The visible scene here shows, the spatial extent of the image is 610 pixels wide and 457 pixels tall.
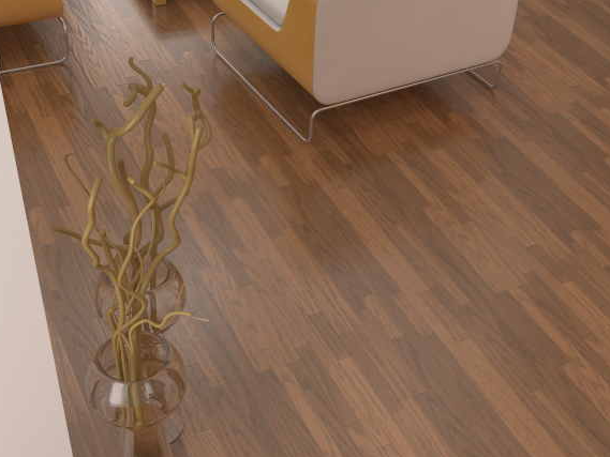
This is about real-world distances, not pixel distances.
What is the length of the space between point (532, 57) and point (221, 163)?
156 cm

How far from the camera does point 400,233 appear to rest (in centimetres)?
314

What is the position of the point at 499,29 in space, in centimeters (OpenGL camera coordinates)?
(75, 77, -363)

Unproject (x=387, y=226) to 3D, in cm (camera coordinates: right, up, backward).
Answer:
(28, 1, -317)

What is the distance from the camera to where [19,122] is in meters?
3.56

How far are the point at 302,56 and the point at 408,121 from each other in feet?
1.87

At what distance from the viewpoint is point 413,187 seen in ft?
11.0

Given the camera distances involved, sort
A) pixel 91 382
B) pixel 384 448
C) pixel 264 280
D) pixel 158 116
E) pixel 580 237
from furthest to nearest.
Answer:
pixel 158 116, pixel 580 237, pixel 264 280, pixel 384 448, pixel 91 382

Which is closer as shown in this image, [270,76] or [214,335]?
[214,335]

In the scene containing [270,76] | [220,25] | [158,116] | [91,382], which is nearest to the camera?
[91,382]

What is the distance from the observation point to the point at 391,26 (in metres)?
3.34

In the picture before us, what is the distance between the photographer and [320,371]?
8.72 feet

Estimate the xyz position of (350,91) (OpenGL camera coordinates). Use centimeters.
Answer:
(16, 49, -343)

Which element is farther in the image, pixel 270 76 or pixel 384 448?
pixel 270 76

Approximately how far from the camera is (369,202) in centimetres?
326

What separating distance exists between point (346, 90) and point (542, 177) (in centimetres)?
78

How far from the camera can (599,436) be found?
2.50 meters

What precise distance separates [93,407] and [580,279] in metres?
1.67

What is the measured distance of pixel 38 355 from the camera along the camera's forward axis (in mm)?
1785

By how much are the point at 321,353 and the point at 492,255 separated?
72 cm

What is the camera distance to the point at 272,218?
3.18 meters

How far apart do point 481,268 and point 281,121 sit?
1.05 m

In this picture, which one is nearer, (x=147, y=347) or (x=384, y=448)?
(x=147, y=347)
